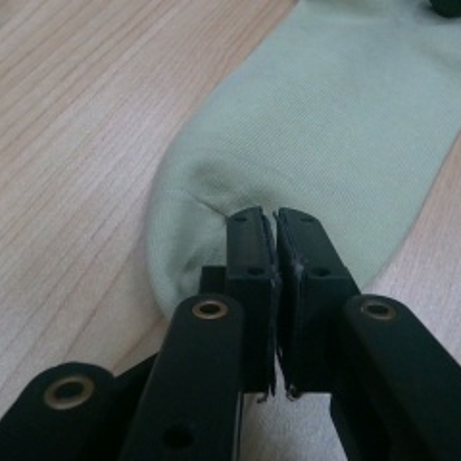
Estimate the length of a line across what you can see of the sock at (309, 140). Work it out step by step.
Real size ≈ 7.7 cm
Endpoints: (224, 82), (417, 215)
Size in pixels = √((417 − 224)² + (215 − 82)²) = 234 px
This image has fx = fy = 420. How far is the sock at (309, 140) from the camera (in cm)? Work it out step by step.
Depth = focal length × real size / size in pixels = 420 × 7.7 / 234 = 13.8 cm
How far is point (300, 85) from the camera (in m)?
0.14
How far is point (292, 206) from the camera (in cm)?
11.0
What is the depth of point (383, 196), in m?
0.13
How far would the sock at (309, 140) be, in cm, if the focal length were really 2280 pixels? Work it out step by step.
Depth = focal length × real size / size in pixels = 2280 × 7.7 / 234 = 75.0 cm
